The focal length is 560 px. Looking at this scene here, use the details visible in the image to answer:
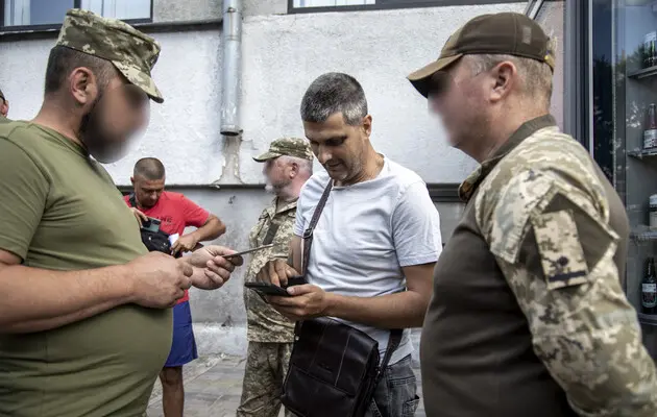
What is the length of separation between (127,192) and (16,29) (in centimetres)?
254

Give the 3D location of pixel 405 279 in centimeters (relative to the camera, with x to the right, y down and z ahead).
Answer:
(31, 29, 227)

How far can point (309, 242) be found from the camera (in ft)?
7.75

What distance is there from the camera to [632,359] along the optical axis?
1056 millimetres

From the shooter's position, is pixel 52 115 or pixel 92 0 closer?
pixel 52 115

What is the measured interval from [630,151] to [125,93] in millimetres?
3108

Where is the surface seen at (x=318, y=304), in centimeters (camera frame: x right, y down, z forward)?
(-4, 36, 207)

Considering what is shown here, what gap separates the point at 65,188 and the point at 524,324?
4.14 feet

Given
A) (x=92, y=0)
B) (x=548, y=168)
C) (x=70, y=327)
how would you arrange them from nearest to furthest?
(x=548, y=168)
(x=70, y=327)
(x=92, y=0)

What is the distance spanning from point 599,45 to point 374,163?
2.04 meters

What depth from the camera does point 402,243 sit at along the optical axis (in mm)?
2158

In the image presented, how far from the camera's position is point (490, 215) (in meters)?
1.20

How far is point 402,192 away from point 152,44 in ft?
3.50

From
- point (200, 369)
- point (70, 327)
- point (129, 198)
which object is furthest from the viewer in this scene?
point (200, 369)

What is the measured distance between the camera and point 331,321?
86.9 inches

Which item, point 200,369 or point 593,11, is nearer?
point 593,11

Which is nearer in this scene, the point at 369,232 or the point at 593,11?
the point at 369,232

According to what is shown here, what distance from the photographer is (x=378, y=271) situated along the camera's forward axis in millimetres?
2223

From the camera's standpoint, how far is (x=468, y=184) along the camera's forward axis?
1447 mm

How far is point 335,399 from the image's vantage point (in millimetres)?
2053

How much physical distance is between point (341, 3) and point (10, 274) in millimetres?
5442

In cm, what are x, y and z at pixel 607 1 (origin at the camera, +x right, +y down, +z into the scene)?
(171, -127, 344)

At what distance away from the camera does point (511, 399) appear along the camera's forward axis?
1217mm
